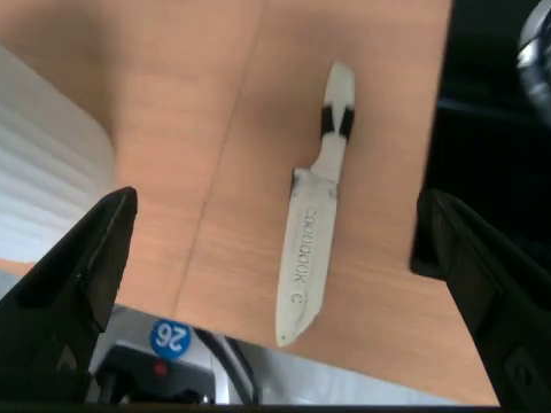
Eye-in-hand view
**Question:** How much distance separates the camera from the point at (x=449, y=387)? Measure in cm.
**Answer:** 33.2 centimetres

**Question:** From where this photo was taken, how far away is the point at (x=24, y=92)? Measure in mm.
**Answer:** 246 millimetres

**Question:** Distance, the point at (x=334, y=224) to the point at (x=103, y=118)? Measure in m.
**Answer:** 0.273 metres

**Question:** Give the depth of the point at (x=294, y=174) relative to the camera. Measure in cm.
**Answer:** 37.0 centimetres

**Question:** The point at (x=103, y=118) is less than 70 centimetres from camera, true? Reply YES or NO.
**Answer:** YES

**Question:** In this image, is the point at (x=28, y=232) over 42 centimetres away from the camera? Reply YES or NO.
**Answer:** NO

